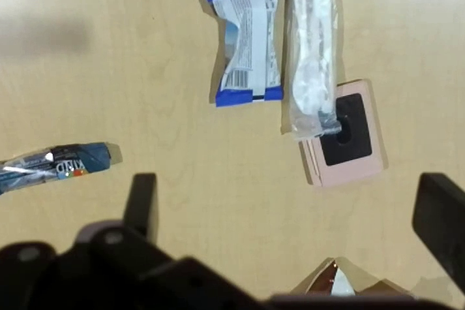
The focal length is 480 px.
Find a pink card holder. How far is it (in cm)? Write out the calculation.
Pixel: (364, 161)
Endpoints: (299, 142), (377, 126)
Span in the image = √((377 − 299)² + (142 − 126)²) = 80 px
Physical span ≈ 8.4 cm
Depth = focal length × physical span / span in the image = 480 × 8.4 / 80 = 50.4 cm
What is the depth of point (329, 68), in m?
0.485
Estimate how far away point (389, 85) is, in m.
0.506
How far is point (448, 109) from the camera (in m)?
0.512
